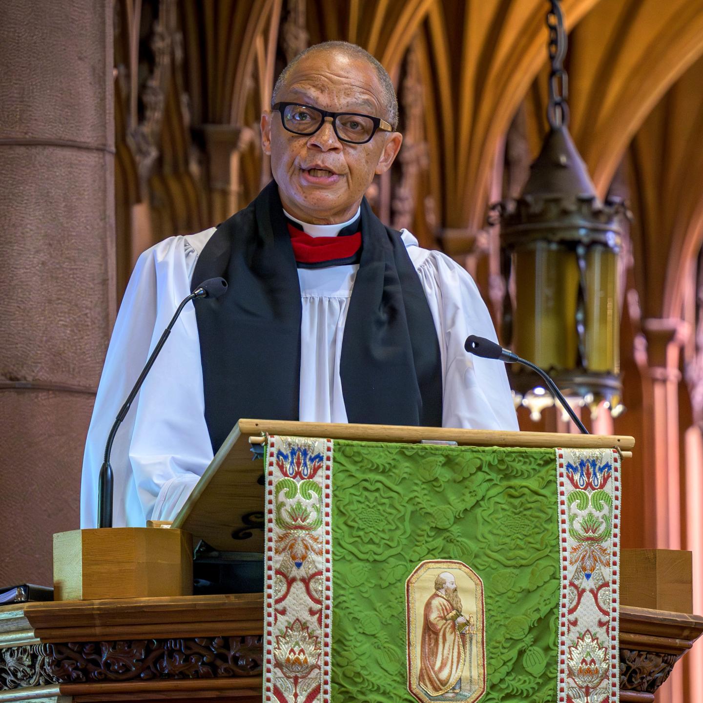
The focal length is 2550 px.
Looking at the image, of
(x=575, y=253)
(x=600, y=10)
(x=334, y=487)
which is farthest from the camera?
(x=600, y=10)

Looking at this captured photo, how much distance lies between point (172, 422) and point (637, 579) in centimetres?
111

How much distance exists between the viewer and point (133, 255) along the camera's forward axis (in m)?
23.5

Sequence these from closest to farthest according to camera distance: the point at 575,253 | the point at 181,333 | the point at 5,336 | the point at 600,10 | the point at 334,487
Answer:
the point at 334,487 → the point at 181,333 → the point at 5,336 → the point at 575,253 → the point at 600,10

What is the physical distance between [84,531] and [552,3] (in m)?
10.7

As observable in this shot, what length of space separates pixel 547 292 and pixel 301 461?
970cm

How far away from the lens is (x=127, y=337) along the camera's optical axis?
5859mm

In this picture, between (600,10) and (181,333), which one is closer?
(181,333)

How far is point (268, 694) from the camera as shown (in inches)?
162

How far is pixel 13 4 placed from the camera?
8.64 meters

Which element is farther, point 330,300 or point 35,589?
point 330,300

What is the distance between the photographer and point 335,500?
4240mm

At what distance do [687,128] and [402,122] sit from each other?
6.15 meters

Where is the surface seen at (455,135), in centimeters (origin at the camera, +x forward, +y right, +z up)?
(2688, 109, 227)

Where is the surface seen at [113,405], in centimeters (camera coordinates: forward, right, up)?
(569, -53, -12)

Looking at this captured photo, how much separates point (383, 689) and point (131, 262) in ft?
64.0

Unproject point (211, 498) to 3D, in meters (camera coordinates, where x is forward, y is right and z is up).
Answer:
(4.32, -0.24, -0.25)

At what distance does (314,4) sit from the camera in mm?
25257

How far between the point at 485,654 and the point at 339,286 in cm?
210

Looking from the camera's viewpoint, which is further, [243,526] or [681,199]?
[681,199]

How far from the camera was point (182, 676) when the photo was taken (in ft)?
14.1

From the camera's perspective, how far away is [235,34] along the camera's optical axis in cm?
2318

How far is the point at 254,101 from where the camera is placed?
26281 millimetres
